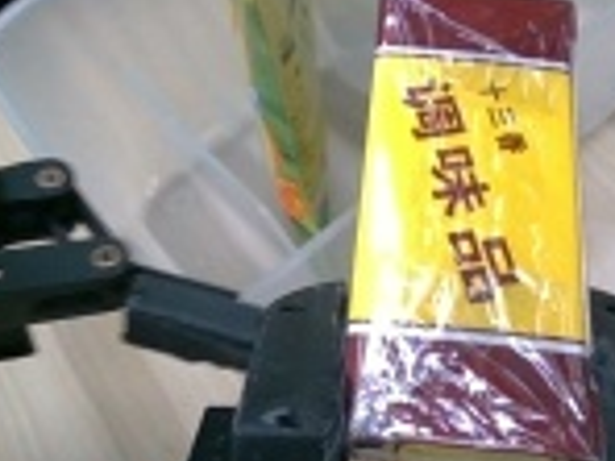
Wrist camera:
In terms of distance to the camera, which is greater: the spot at (297, 47) or the spot at (587, 359)? Answer: The spot at (297, 47).
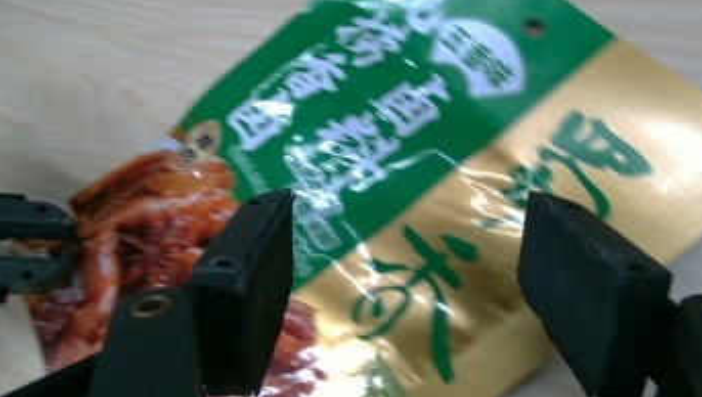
In terms of distance to the camera, which is greater: the spot at (682, 89) or the spot at (7, 371)? Answer: The spot at (7, 371).
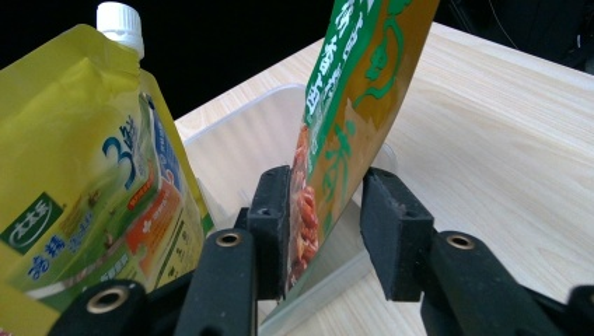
In terms of distance to the camera, which is greater: the spot at (180, 72) or the spot at (373, 104)? Answer: The spot at (180, 72).
